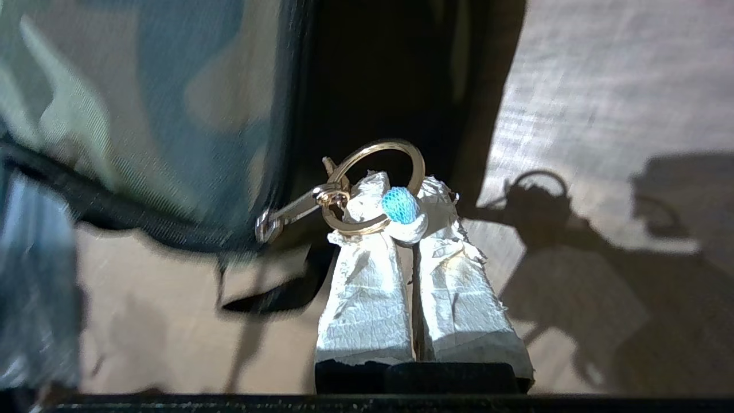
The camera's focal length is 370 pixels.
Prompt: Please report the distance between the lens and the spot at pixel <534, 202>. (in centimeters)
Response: 23.9

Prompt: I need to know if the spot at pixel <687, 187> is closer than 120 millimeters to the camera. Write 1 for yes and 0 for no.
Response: 0

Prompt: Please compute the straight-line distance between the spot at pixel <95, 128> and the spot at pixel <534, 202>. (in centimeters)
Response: 25.3

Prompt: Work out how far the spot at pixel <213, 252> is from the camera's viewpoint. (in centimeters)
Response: 15.2

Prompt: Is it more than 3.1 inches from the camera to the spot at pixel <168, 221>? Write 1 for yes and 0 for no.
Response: 1

